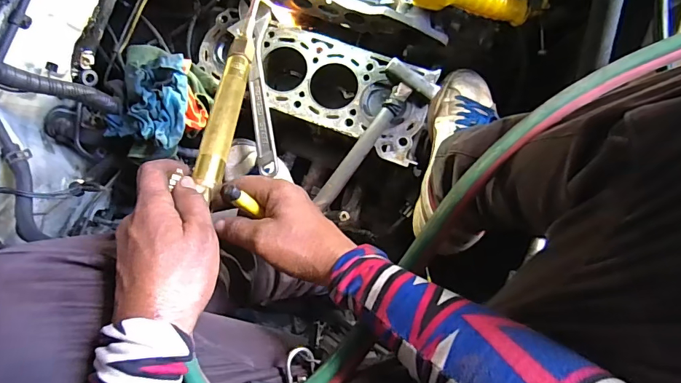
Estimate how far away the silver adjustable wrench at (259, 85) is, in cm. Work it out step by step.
Opposite edges: (257, 0), (265, 175)
Actual size across the view ≈ 28.0 cm
Size in pixels = √((265 − 257)² + (175 − 0)²) = 175 px
Focal length ≈ 410 px
Depth = focal length × actual size ÷ size in pixels = 410 × 28.0 ÷ 175 = 65.6 cm
